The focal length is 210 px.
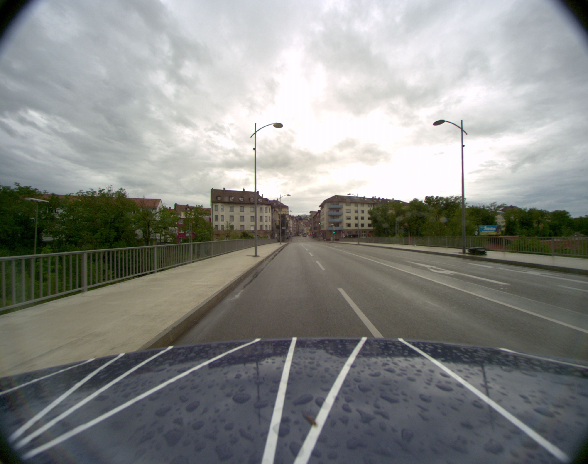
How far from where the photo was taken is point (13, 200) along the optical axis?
34.6 m

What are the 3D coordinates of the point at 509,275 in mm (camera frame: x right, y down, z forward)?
(7804, 1500, 7531)

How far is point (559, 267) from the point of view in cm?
816

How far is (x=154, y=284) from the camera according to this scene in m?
6.36

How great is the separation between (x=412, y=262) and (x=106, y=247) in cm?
4438

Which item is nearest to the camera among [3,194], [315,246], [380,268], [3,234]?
[380,268]

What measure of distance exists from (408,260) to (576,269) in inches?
228

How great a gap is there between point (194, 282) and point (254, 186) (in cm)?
804

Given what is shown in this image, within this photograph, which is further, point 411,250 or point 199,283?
point 411,250

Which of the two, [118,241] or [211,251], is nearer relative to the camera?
[211,251]

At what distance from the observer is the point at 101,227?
1542 inches

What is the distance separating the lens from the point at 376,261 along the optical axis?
37.4 feet

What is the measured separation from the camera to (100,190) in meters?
37.9

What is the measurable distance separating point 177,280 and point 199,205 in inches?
1984

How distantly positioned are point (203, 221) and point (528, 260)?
59.6 m

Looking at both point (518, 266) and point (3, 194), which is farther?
point (3, 194)

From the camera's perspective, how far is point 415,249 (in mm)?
18177

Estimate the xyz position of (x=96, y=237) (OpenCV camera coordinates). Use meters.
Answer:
(-31.77, 0.45, 32.97)

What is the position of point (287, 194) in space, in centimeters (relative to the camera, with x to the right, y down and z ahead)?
(-125, -679, 3559)

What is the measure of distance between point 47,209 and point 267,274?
170 ft

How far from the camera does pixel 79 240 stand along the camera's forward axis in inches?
1392

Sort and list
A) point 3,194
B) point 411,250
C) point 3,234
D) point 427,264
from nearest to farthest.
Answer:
point 427,264
point 411,250
point 3,234
point 3,194

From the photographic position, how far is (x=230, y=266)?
32.0 ft
